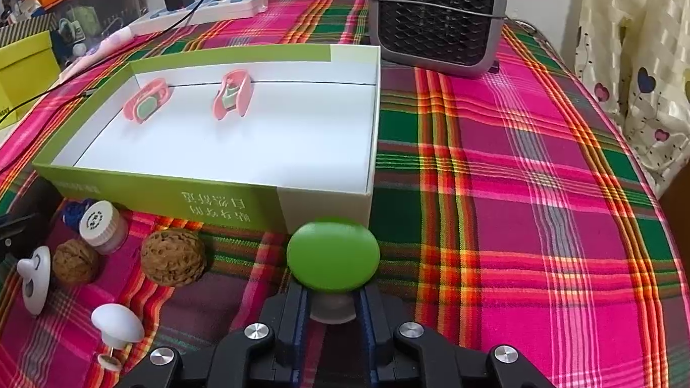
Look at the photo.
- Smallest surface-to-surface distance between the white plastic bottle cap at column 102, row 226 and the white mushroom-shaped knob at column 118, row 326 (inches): 1.8
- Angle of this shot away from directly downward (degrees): 40
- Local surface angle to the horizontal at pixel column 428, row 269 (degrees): 0
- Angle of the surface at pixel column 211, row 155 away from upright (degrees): 89
